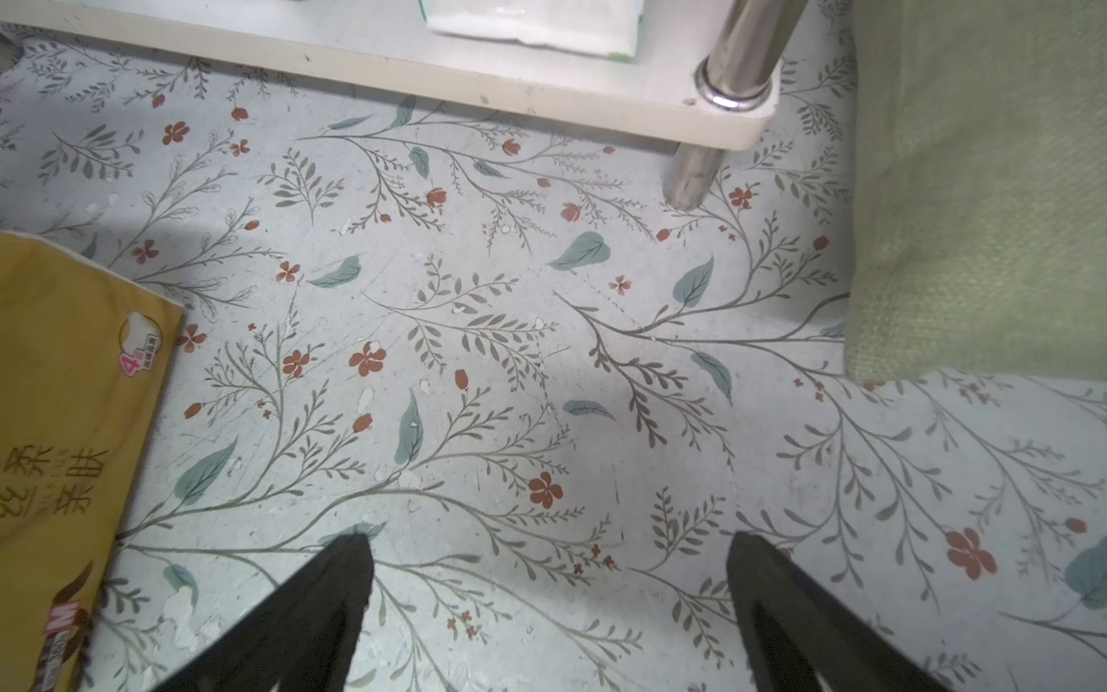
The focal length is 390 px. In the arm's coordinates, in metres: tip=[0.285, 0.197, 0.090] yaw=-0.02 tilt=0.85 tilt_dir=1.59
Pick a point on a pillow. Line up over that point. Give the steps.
Pillow: at (982, 85)
Where the gripper would land: (558, 537)
Error right in the picture ≈ 0.148 m
Error up in the picture ≈ 0.139 m
Picture right, in the arm's axes = (cos(yaw), sin(yaw)) = (cos(-0.02), sin(-0.02)) = (1.000, -0.020)
Picture up, in the arm's axes = (-sin(yaw), cos(yaw)) = (0.020, 1.000)
Move = error right × picture right + error up × picture up = 0.148 × (1.000, -0.020) + 0.139 × (0.020, 1.000) = (0.151, 0.136) m
Goal = tip + move = (0.285, 0.197) + (0.151, 0.136) = (0.436, 0.333) m
Length of the move = √(0.151² + 0.136²) = 0.203 m
Lined up before moving (within 0.02 m)? 0.203 ≥ 0.02, so no
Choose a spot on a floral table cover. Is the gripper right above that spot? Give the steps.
Floral table cover: at (497, 366)
Where the gripper would land: (558, 537)
Error right in the picture ≈ -0.030 m
Error up in the picture ≈ 0.071 m
Picture right, in the arm's axes = (cos(yaw), sin(yaw)) = (cos(-0.02), sin(-0.02)) = (1.000, -0.020)
Picture up, in the arm's axes = (-sin(yaw), cos(yaw)) = (0.020, 1.000)
Move = error right × picture right + error up × picture up = -0.030 × (1.000, -0.020) + 0.071 × (0.020, 1.000) = (-0.029, 0.072) m
Goal = tip + move = (0.285, 0.197) + (-0.029, 0.072) = (0.256, 0.269) m
Length of the move = √((-0.029)² + 0.072²) = 0.078 m
Lined up (within 0.02 m)? 0.078 ≥ 0.02, so no
